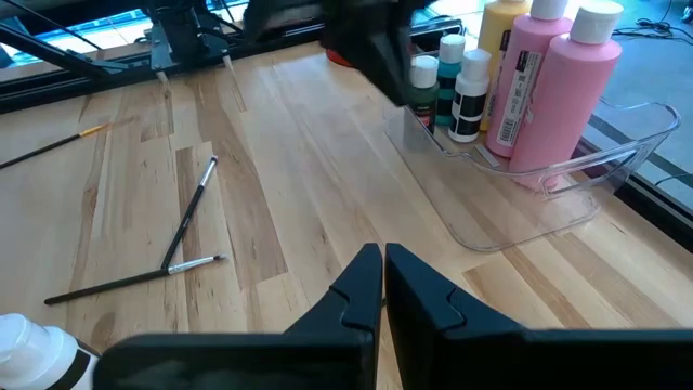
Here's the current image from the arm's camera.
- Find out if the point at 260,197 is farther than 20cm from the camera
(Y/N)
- Y.
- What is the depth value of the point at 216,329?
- 27.7cm.
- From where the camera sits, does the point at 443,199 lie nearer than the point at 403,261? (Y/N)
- N.
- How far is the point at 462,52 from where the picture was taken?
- 37.6cm.
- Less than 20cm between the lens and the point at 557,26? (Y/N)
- N.
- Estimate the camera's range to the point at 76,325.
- 28.7cm.
